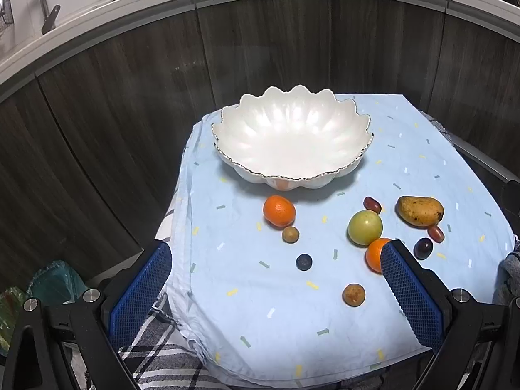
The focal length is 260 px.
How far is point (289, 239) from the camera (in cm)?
33.7
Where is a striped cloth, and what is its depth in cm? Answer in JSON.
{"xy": [154, 356], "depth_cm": 19.7}
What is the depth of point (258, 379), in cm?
20.5
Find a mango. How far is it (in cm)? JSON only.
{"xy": [420, 210], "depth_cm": 32.4}
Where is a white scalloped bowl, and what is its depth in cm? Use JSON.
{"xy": [292, 140], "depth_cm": 50.5}
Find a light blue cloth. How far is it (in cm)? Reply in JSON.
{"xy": [279, 302], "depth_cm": 27.9}
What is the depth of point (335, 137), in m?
0.498
